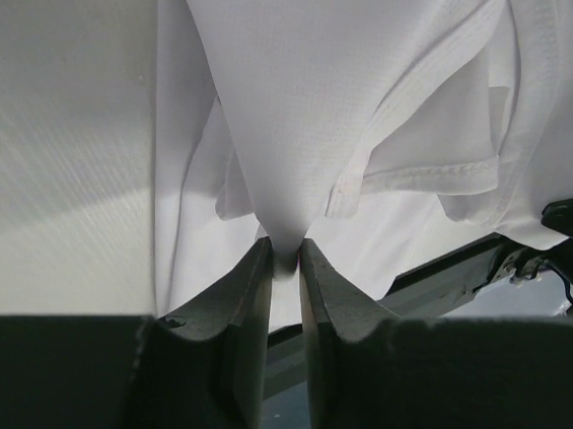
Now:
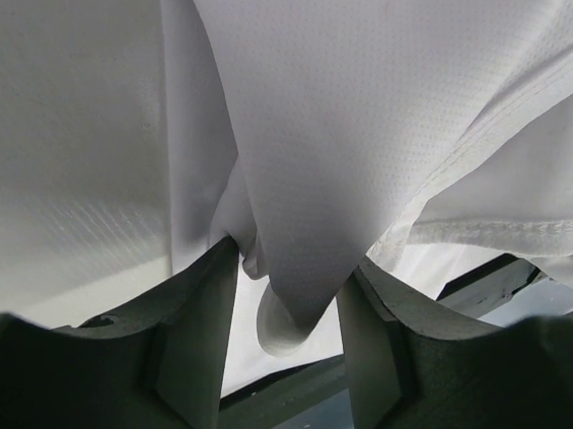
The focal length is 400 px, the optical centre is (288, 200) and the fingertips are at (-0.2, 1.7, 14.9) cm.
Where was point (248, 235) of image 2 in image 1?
[218, 184]
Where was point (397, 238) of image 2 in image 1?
[352, 185]
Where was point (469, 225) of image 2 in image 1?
[404, 173]
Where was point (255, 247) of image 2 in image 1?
[219, 192]
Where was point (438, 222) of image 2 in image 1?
[382, 173]
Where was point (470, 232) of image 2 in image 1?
[405, 179]
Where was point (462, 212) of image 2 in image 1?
[398, 163]
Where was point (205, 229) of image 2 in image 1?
[182, 178]
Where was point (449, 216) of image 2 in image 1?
[389, 167]
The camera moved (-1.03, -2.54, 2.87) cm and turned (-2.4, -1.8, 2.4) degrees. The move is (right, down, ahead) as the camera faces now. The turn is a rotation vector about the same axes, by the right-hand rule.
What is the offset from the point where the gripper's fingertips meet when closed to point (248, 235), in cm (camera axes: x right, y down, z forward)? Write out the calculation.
In image 1: (218, 184)
Lens distortion: small
Corrected for the turn = (218, 184) rotated by (2.4, 1.8, -2.4) degrees = (230, 170)
Parallax in y = 170 - 235 = -65 px
Pixels from centre = 170 - 200 = -30 px
Depth = (focal length · move down - pixels from centre · move ahead) / parallax = (400 · (-2.54) - (-30) · 2.87) / (-65) = (-1016 - (-86.1)) / (-65) = -929.9 / (-65) = 14.3 cm
Right of the camera = (x - centre x) · depth / focal length = (248 - 288) · 14.3 / 400 = -1.4 cm
Down from the camera = (y - centre y) · depth / focal length = (235 - 200) · 14.3 / 400 = 1.3 cm
Offset = (right, down, depth) - fingertips = (-1.4, 1.3, 14.3) - (-0.2, 1.7, 14.9) = (-1.2, -0.4, -0.6) cm
Between the fingers? yes
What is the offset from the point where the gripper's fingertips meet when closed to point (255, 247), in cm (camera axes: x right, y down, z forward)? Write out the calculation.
In image 1: (219, 192)
Lens distortion: small
Corrected for the turn = (219, 192) rotated by (2.4, 1.8, -2.4) degrees = (231, 178)
Parallax in y = 178 - 247 = -69 px
Pixels from centre = 178 - 200 = -22 px
Depth = (focal length · move down - pixels from centre · move ahead) / parallax = (400 · (-2.54) - (-22) · 2.87) / (-69) = (-1016 - (-63.14)) / (-69) = -952.86 / (-69) = 13.8 cm
Right of the camera = (x - centre x) · depth / focal length = (255 - 288) · 13.8 / 400 = -1.1 cm
Down from the camera = (y - centre y) · depth / focal length = (247 - 200) · 13.8 / 400 = 1.6 cm
Offset = (right, down, depth) - fingertips = (-1.1, 1.6, 13.8) - (-0.2, 1.7, 14.9) = (-0.9, -0.1, -1.1) cm
Between the fingers? yes
